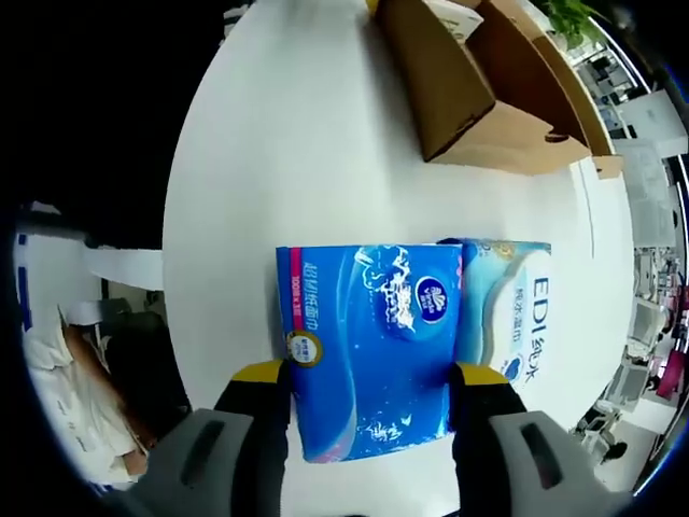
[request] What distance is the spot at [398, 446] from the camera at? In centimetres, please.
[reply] That's 10.2 cm.
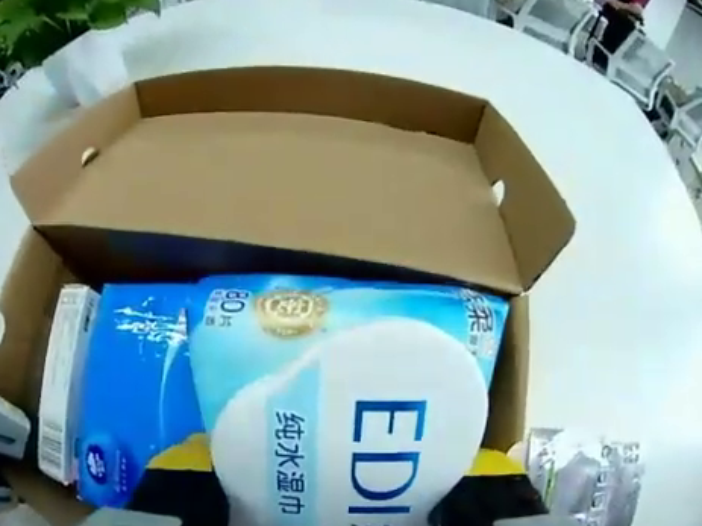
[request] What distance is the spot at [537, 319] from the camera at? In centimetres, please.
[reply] That's 22.0 cm.
